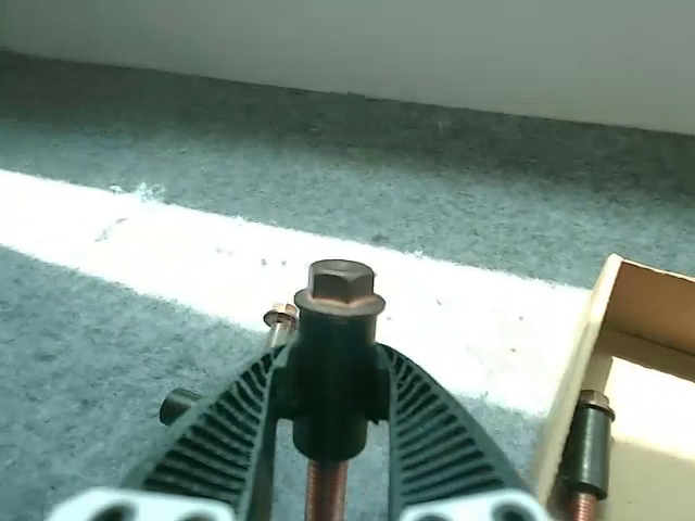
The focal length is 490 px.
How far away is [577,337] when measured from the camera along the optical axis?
0.247 metres

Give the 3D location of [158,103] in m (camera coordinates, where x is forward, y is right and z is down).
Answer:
(0.459, -0.188, -0.147)

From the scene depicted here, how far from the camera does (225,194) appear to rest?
0.358 metres

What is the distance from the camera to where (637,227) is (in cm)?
31.2

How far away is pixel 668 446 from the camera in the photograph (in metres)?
0.216

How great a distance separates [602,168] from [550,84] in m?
0.083

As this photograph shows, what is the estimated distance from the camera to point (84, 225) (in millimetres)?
342

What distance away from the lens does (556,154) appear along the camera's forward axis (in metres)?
0.370

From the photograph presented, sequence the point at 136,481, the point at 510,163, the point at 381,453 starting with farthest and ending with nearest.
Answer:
1. the point at 510,163
2. the point at 381,453
3. the point at 136,481

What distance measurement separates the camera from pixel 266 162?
384 millimetres

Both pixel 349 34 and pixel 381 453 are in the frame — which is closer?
pixel 381 453

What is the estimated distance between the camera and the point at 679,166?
0.352m

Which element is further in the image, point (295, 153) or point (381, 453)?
point (295, 153)

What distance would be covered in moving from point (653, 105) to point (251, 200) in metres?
0.310

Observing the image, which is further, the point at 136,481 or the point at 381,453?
the point at 381,453

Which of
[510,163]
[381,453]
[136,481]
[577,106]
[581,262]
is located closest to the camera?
[136,481]

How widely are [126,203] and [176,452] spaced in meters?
0.314

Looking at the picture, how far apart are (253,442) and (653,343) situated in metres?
0.234

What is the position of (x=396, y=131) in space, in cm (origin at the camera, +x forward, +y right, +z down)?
(40.5, 3.1, -10.7)

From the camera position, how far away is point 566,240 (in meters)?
0.308

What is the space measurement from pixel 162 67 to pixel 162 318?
0.333m

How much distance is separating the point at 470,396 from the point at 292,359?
0.148 meters

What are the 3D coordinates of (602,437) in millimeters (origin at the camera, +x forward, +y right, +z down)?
(205, 101, 74)
